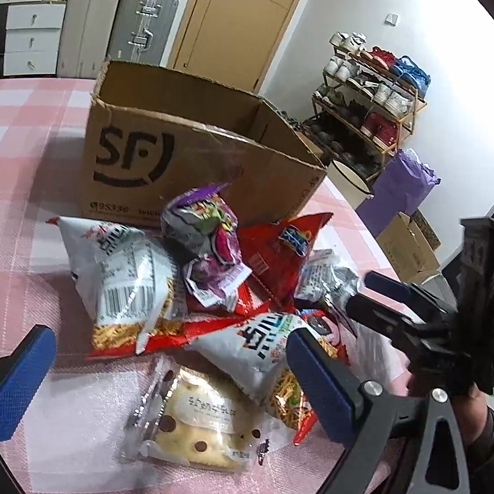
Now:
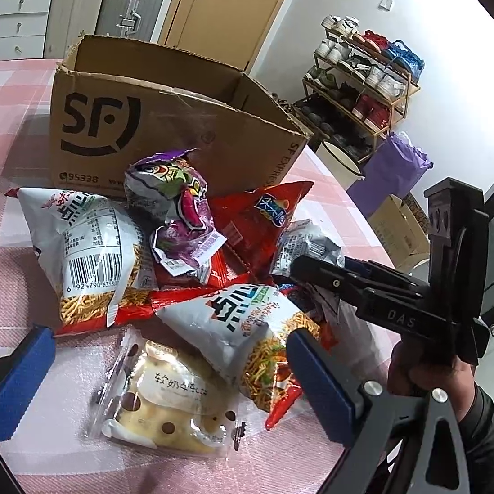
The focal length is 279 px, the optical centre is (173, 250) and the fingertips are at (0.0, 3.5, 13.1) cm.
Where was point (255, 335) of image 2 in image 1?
[283, 361]
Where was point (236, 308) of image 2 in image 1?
[266, 337]
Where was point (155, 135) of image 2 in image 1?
[188, 169]
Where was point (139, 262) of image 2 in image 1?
[171, 294]
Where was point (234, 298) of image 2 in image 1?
[263, 328]
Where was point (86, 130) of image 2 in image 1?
[119, 163]
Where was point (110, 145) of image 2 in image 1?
[142, 178]
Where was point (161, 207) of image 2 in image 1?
[194, 240]
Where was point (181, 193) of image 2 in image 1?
[216, 230]
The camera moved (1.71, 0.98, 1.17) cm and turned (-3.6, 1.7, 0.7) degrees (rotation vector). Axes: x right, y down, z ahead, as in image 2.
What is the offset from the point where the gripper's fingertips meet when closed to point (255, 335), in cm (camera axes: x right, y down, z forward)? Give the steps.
Same point in image 1: (283, 361)
Lens distortion: too large to triangulate
Estimated depth: about 14.0 cm
Right of the camera: about 4.4 cm
Down from the camera: about 4.5 cm
From the fingertips = (right, down, depth) - fingertips = (4.4, 4.5, 14.0) - (0.0, 3.5, 13.1) = (4.4, 1.0, 0.9) cm
If I closed now, would that point be between the fingertips? maybe
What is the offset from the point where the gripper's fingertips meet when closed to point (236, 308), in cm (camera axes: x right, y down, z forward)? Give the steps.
Same point in image 1: (266, 337)
Lens distortion: too large to triangulate
Estimated depth: about 15.6 cm
Right of the camera: about 3.7 cm
Down from the camera: about 3.3 cm
From the fingertips = (right, down, depth) - fingertips = (3.7, 3.3, 15.6) - (0.0, 3.5, 13.1) = (3.7, -0.2, 2.5) cm
If I closed now, would that point be between the fingertips? no
